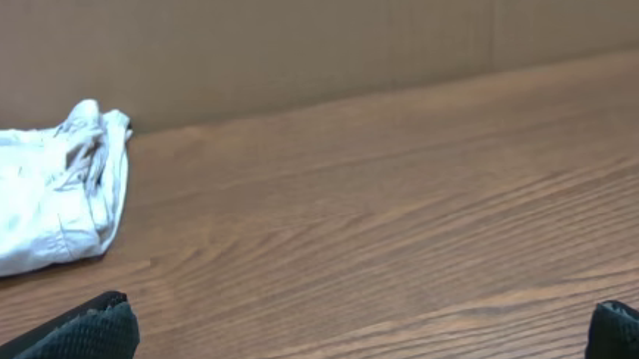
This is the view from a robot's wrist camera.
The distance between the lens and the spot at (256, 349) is 309 millimetres.
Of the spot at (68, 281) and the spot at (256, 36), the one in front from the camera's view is the spot at (68, 281).
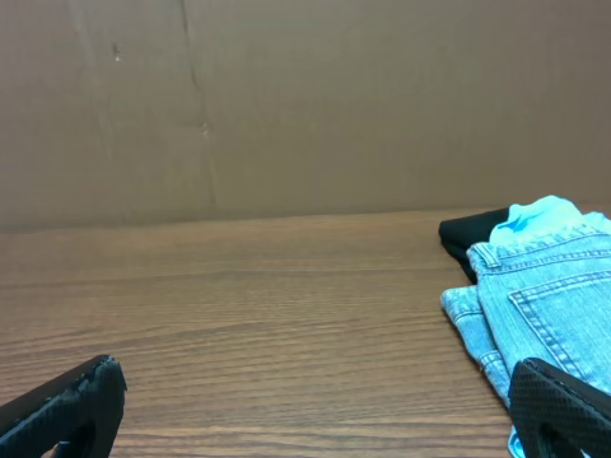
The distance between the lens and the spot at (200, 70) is 572 millimetres.
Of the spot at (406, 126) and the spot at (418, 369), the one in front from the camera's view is the spot at (418, 369).
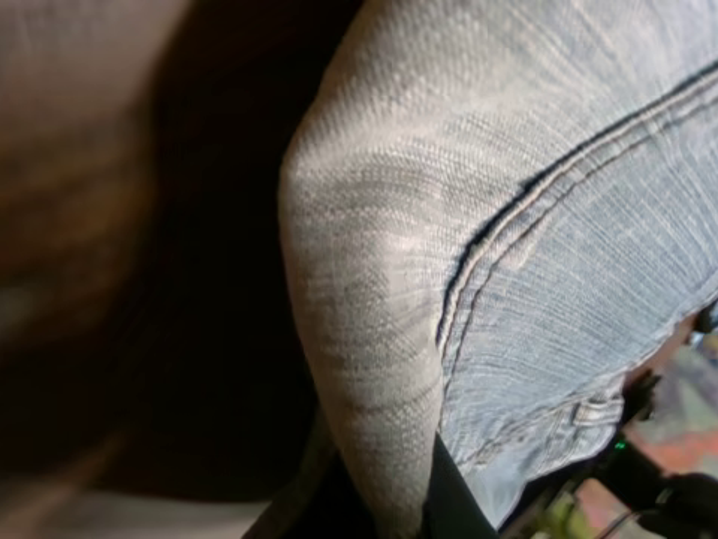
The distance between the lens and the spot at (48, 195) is 70 millimetres.
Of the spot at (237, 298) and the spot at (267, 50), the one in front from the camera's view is the spot at (267, 50).
